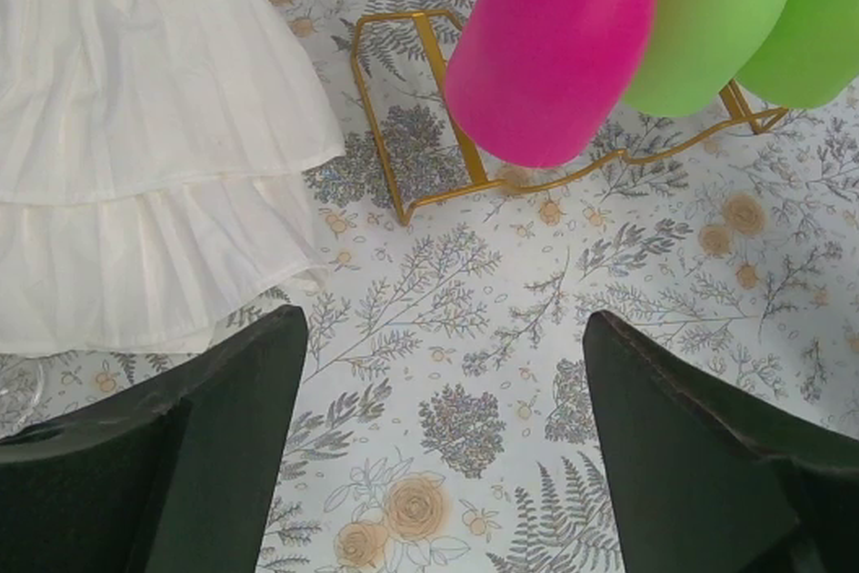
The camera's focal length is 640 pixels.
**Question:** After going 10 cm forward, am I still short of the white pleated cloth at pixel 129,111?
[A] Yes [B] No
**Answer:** A

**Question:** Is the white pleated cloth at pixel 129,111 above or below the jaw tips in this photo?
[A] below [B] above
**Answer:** B

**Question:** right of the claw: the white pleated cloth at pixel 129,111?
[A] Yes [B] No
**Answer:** B

